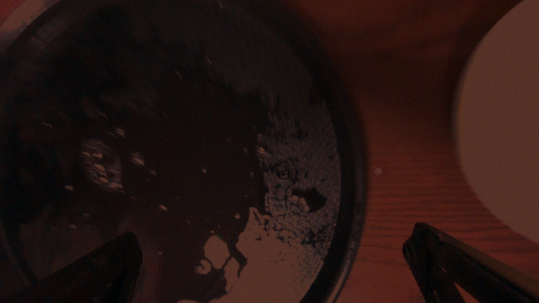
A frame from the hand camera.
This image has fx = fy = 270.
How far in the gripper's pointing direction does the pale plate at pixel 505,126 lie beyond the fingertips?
about 4.9 inches
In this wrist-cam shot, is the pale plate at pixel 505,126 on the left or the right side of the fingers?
right
